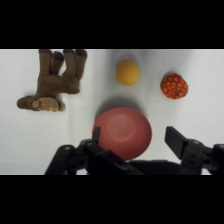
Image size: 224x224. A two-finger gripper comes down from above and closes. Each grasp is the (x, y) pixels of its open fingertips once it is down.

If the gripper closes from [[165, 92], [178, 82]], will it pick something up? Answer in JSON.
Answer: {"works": false, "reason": "too_narrow"}

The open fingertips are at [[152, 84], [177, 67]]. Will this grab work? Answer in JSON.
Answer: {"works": false, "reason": "slips"}

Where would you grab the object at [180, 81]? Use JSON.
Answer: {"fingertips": [[160, 96], [184, 78]]}

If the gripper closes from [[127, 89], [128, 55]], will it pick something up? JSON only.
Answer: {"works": true}

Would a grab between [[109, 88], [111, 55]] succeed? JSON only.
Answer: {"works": false, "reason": "misses"}

